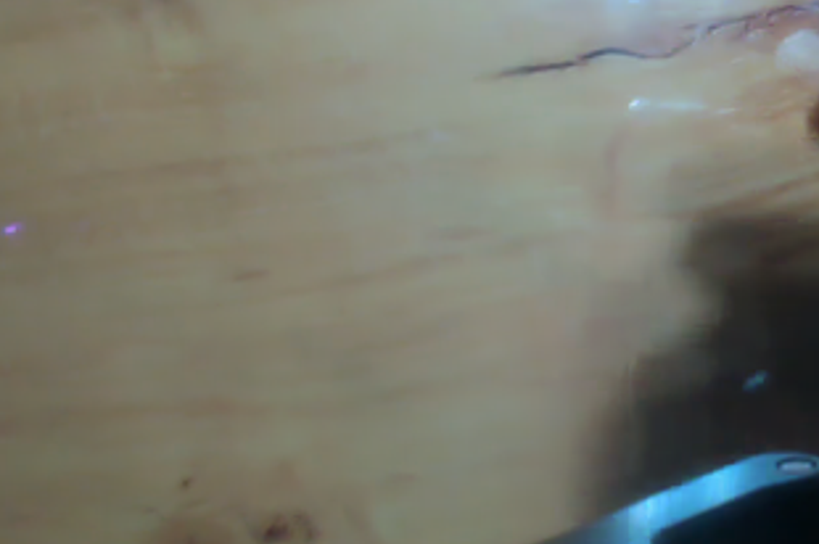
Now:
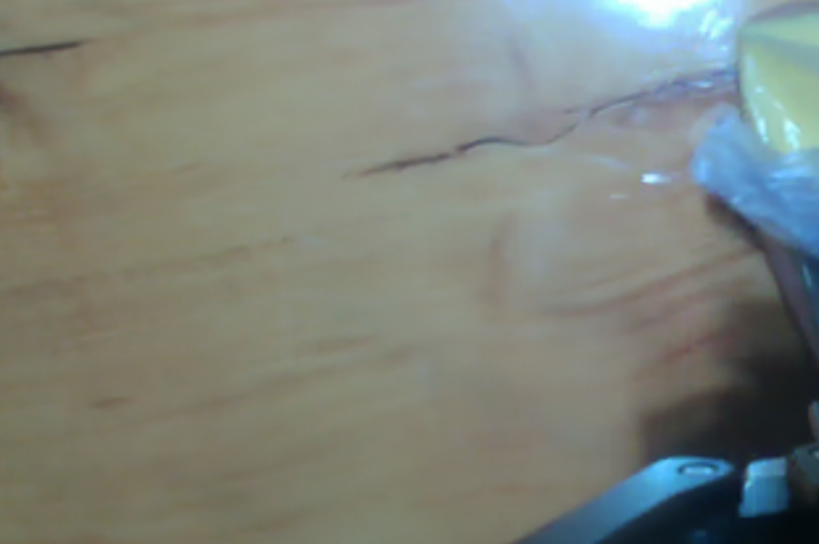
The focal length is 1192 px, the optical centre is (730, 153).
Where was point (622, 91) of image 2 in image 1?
[737, 11]
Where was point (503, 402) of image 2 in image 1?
[611, 294]
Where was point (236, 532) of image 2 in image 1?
[362, 397]
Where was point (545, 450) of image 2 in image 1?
[647, 339]
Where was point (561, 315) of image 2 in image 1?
[668, 217]
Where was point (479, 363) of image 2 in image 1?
[591, 256]
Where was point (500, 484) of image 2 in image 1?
[605, 368]
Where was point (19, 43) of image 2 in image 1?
out of view
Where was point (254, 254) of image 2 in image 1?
[389, 145]
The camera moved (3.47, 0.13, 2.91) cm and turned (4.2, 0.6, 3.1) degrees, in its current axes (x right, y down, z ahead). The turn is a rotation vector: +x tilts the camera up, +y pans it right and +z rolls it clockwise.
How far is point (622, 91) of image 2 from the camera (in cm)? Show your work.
Same point in image 1: (737, 11)
Lens distortion: small
Corrected for the turn = (737, 11) rotated by (-4.2, -0.6, -3.1) degrees = (719, 99)
Disparity in x = 719 - 622 = 97 px
Pixels from centre = 719 - 730 = -11 px
Depth = (focal length * move right - pixels from centre * move ahead) / disparity = (1192 * 3.47 - (-11) * 2.91) / 97 = (4136.24 - (-32.01)) / 97 = 4168.25 / 97 = 43.0 cm
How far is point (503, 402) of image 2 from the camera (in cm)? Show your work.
Same point in image 1: (611, 294)
Lens distortion: small
Corrected for the turn = (611, 294) rotated by (-4.2, -0.6, -3.1) degrees = (607, 390)
Disparity in x = 607 - 503 = 104 px
Pixels from centre = 607 - 730 = -123 px
Depth = (focal length * move right - pixels from centre * move ahead) / disparity = (1192 * 3.47 - (-123) * 2.91) / 104 = (4136.24 - (-357.93)) / 104 = 4494.17 / 104 = 43.2 cm
